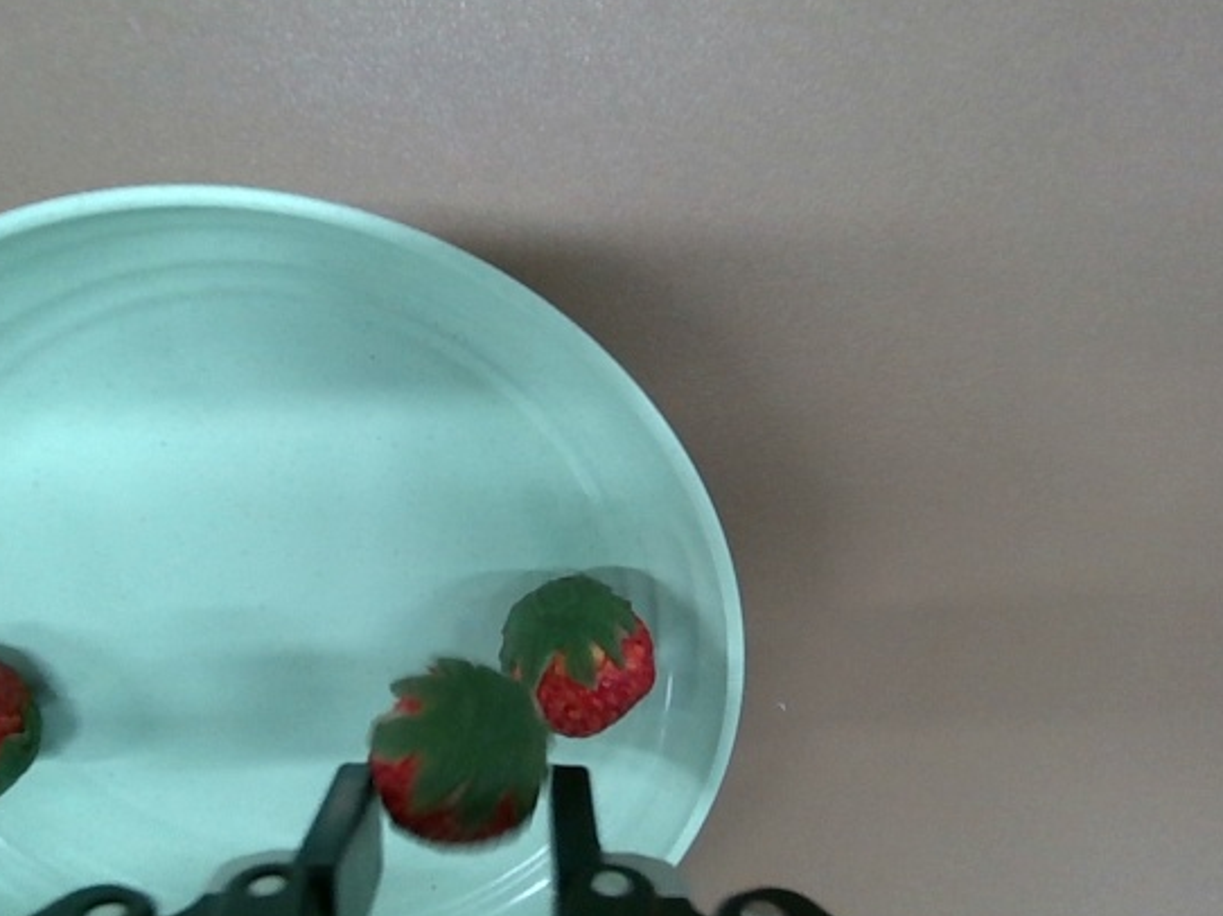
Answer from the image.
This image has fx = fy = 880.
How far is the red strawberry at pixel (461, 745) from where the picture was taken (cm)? 14.3
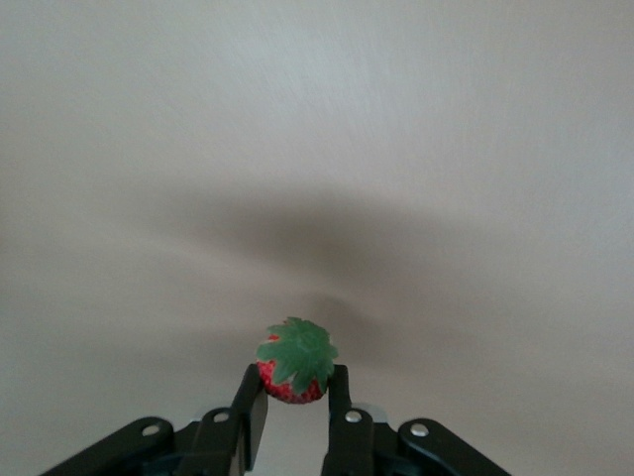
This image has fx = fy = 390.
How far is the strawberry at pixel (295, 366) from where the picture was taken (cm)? 14.2
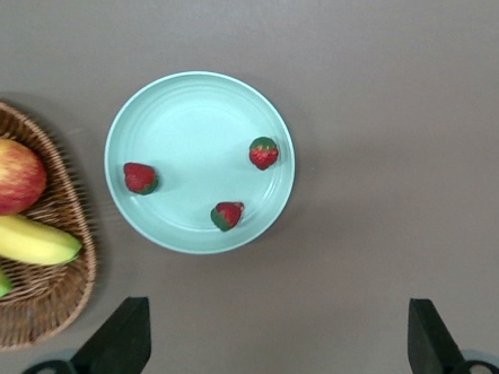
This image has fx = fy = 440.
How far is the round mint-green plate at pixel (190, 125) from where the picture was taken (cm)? 47.7
